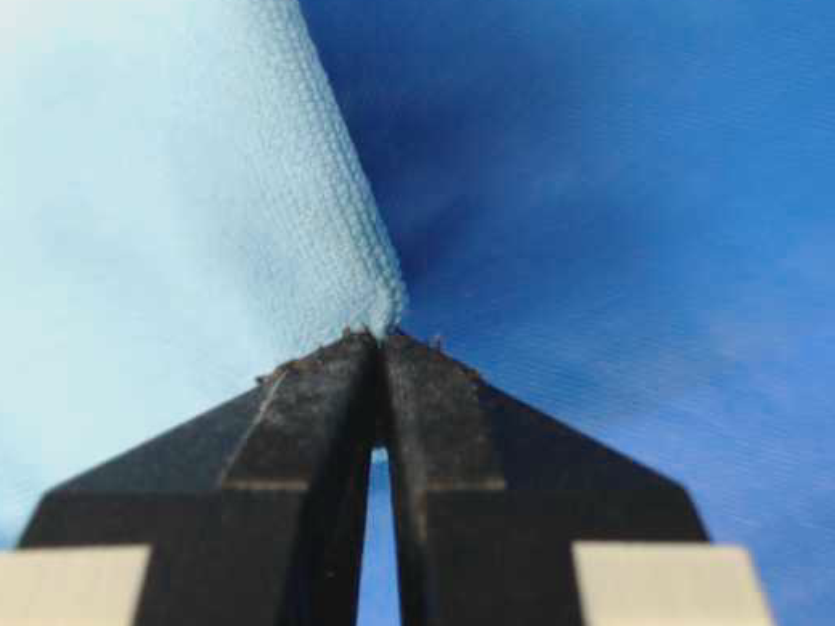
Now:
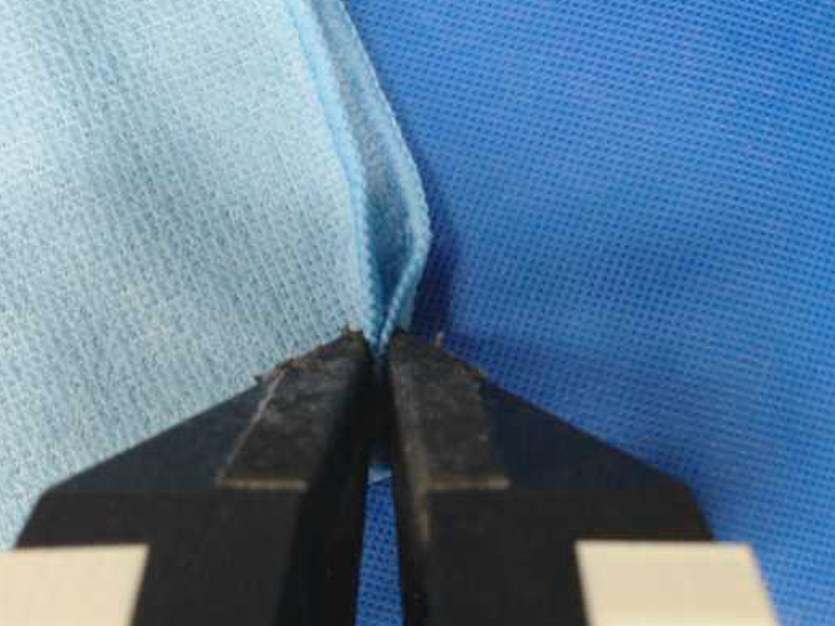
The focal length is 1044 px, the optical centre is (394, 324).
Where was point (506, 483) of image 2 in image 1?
on the gripper
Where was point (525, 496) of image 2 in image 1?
on the gripper
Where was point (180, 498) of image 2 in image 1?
on the gripper
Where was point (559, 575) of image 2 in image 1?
on the gripper
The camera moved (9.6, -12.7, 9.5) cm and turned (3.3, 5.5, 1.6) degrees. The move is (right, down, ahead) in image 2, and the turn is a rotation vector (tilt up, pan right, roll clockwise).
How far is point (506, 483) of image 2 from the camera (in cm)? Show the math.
In image 1: it moves with the camera, so can't triangulate
Depth ≈ 8.8 cm
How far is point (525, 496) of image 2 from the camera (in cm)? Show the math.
In image 1: it moves with the camera, so can't triangulate
Depth ≈ 8.5 cm
